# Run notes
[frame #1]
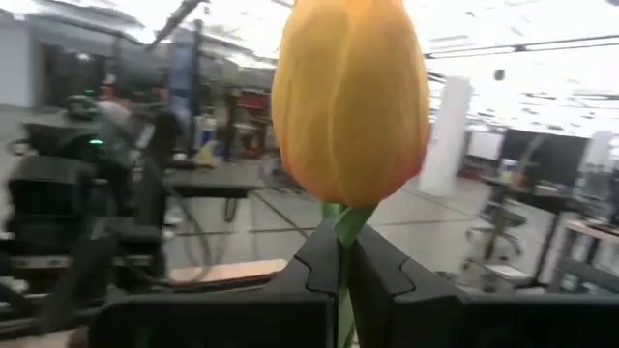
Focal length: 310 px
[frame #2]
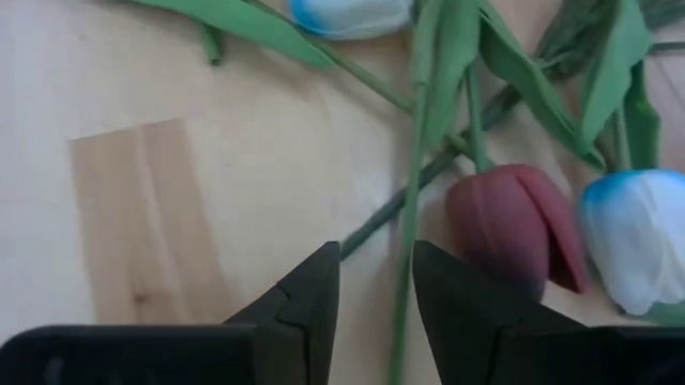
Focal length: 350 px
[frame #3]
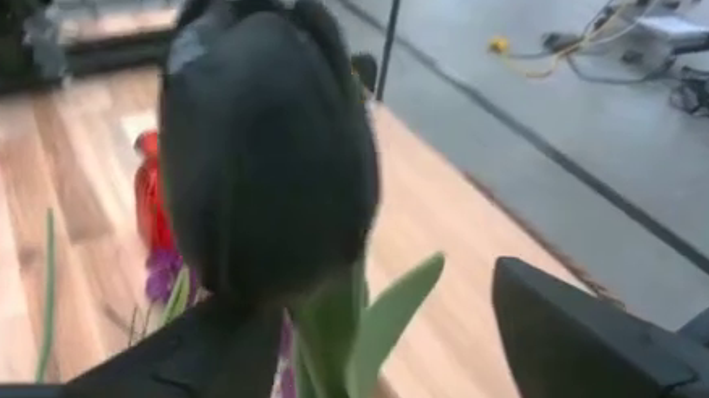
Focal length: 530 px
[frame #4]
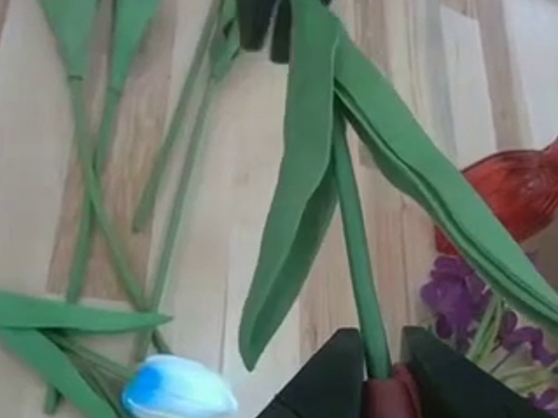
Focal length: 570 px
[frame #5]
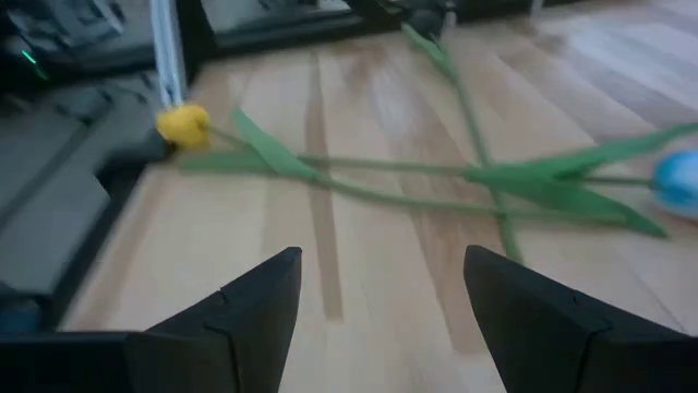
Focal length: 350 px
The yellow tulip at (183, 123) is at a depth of 0.27 metres.
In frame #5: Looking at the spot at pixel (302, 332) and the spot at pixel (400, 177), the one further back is the spot at pixel (400, 177).
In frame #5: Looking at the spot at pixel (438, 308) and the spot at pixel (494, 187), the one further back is the spot at pixel (494, 187).
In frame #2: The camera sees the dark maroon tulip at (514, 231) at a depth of 0.10 metres.
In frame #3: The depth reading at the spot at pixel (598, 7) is 3.44 metres.
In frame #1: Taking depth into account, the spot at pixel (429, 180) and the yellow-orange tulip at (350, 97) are 5.72 metres apart.
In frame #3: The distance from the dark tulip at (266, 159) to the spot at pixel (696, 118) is 2.98 metres.
